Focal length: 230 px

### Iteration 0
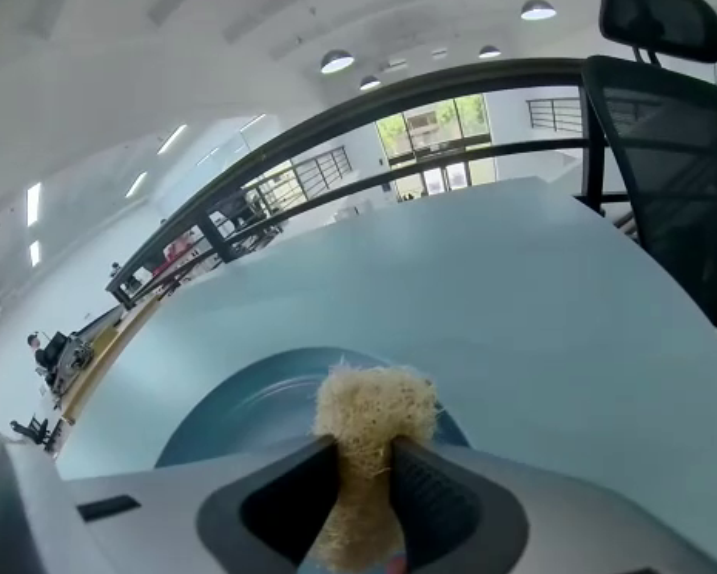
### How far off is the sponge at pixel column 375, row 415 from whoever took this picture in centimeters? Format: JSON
{"value_cm": 9.6}

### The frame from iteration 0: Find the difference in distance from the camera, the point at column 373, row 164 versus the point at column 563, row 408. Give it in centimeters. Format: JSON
{"value_cm": 596.1}

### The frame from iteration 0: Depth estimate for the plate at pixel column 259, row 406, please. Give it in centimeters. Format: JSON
{"value_cm": 16.8}


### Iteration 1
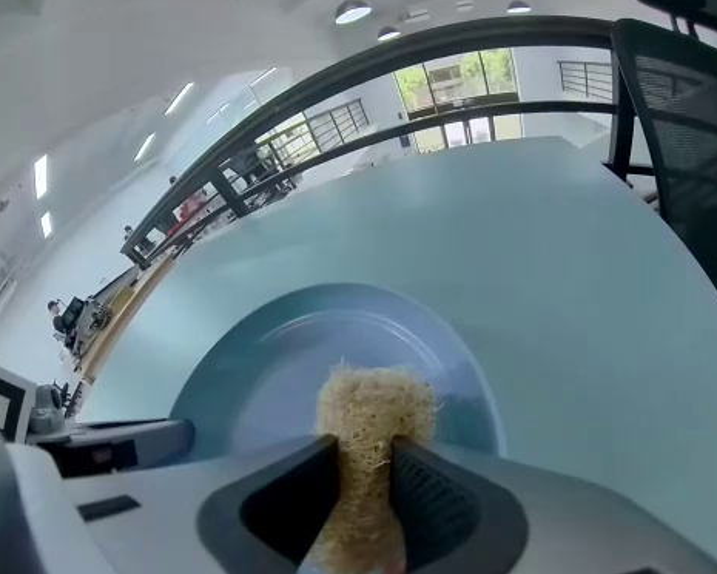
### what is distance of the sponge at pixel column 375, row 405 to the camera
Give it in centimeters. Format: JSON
{"value_cm": 10.0}

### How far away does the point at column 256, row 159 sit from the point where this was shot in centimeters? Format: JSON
{"value_cm": 302.7}

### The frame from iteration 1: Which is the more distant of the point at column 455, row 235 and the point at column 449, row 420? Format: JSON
{"value": "point at column 455, row 235"}


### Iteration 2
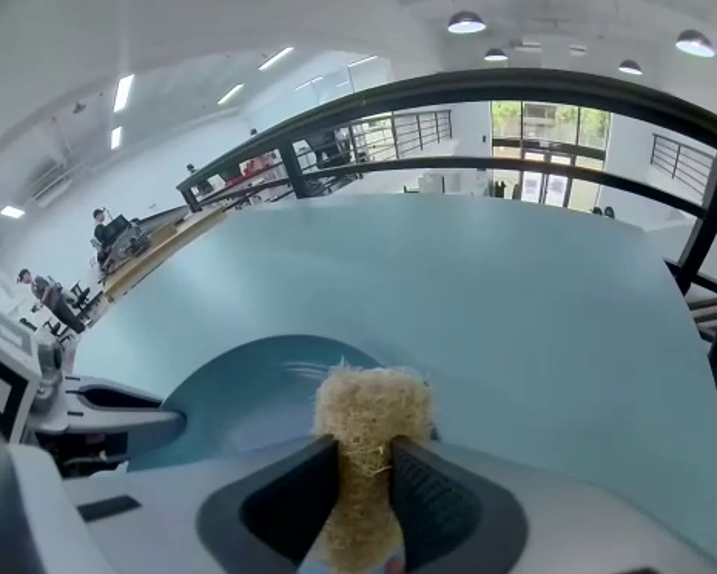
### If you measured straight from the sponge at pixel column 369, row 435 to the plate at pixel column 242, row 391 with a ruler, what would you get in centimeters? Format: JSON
{"value_cm": 14.4}

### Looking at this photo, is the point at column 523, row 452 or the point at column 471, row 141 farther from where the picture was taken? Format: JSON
{"value": "point at column 471, row 141"}

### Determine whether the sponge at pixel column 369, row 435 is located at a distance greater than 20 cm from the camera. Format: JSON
{"value": false}

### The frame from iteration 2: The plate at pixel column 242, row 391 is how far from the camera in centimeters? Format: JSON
{"value_cm": 18.0}

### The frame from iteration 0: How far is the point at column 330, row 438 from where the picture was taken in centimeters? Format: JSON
{"value_cm": 9.1}

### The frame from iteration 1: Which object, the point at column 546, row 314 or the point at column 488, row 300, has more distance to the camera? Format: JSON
{"value": "point at column 488, row 300"}

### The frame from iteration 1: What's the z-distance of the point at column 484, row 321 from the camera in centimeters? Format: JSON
{"value_cm": 14.6}

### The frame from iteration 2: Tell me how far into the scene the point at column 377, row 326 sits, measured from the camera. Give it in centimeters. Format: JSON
{"value_cm": 22.2}

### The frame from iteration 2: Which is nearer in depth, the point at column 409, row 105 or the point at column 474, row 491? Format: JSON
{"value": "point at column 474, row 491"}

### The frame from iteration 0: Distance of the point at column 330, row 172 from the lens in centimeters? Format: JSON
{"value_cm": 546.2}

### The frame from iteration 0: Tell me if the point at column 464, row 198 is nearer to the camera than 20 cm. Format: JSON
{"value": false}

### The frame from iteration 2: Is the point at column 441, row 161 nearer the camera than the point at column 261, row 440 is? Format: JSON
{"value": false}

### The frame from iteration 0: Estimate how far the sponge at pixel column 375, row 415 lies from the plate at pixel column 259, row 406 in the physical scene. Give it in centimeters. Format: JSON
{"value_cm": 12.3}

